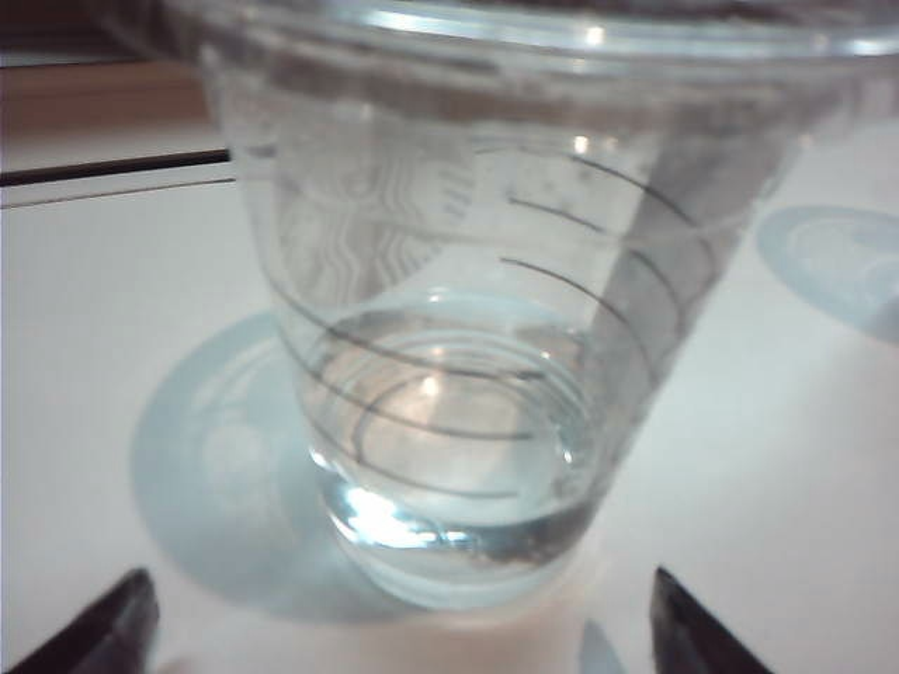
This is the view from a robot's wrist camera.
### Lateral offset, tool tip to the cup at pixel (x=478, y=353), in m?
right 0.013 m

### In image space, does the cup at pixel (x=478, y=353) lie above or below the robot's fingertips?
above

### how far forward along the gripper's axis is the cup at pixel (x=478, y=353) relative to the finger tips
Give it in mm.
98 mm

